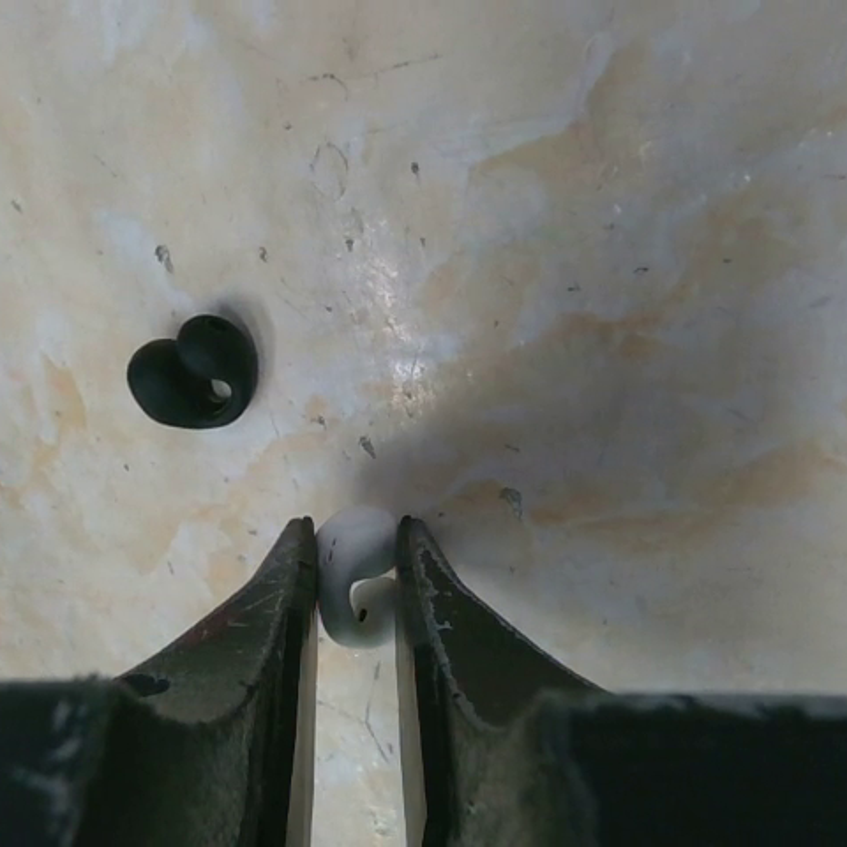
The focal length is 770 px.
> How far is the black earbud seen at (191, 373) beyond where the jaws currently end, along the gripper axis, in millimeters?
Around 26 mm forward.
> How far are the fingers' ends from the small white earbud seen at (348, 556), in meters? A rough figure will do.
It's 0.01 m.
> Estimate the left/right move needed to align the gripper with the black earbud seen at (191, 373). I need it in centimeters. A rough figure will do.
Something like 3 cm left.
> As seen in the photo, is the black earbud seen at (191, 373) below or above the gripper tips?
The black earbud seen at (191, 373) appears above the gripper tips in the photo.
